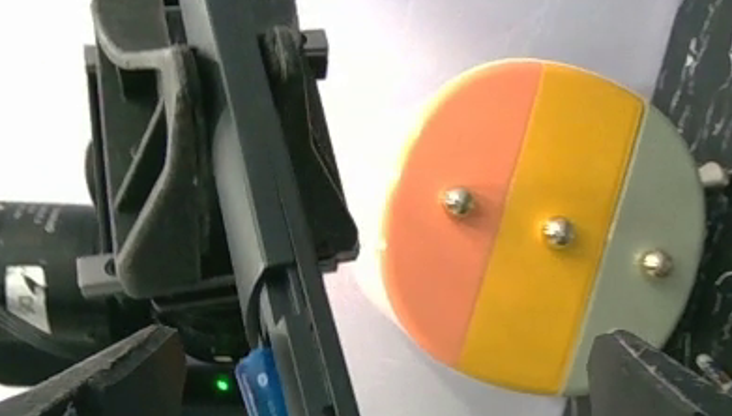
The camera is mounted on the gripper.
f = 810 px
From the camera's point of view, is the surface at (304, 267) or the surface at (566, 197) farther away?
The surface at (566, 197)
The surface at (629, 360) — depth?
~117 mm
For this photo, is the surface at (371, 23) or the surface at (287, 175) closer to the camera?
The surface at (287, 175)
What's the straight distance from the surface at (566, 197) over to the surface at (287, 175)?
~433 mm
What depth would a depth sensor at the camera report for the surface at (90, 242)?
~305 mm
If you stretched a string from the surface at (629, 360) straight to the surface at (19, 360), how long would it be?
~265 mm
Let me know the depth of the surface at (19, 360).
~316 mm
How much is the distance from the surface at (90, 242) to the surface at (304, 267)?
~189 mm
